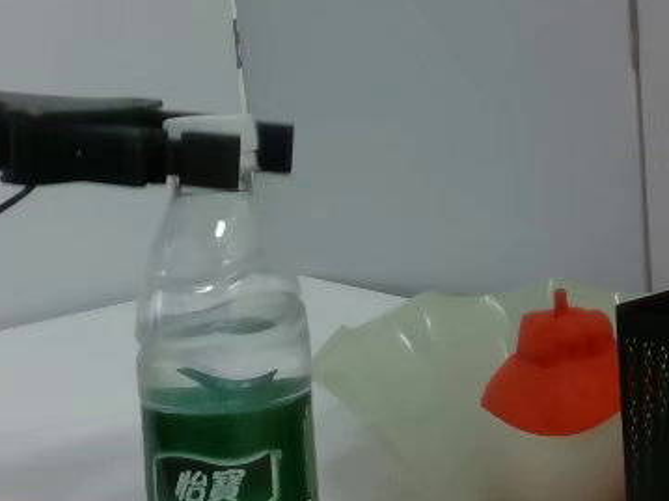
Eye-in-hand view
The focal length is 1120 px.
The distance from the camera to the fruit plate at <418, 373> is 57 centimeters.
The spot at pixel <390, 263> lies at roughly 90 centimeters from the camera.
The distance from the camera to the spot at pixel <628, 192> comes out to 72 centimeters.
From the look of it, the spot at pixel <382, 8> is 85 centimeters from the camera.
